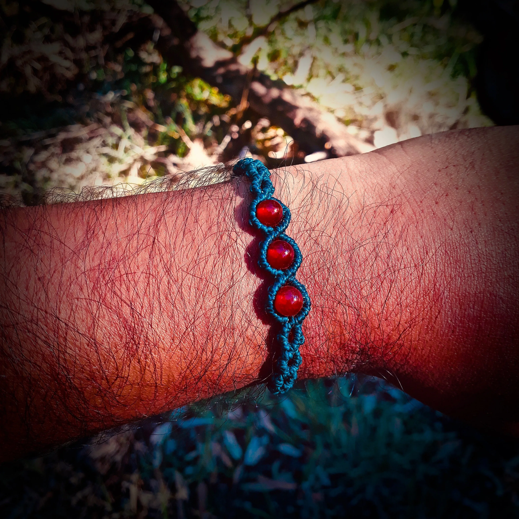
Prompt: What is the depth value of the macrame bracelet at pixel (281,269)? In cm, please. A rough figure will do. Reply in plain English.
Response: 12 cm.

